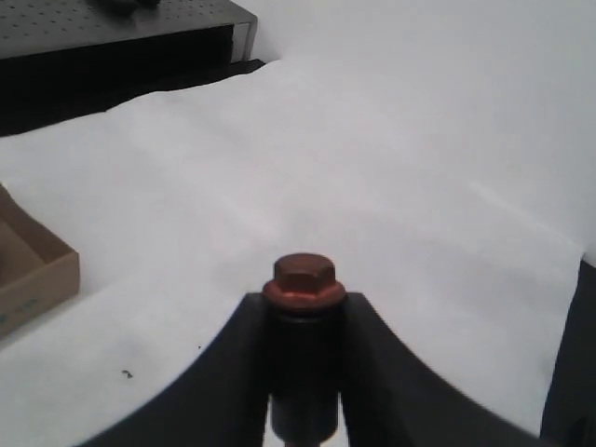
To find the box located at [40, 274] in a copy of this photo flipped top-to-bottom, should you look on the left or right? left
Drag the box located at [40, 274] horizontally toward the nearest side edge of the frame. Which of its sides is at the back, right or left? right
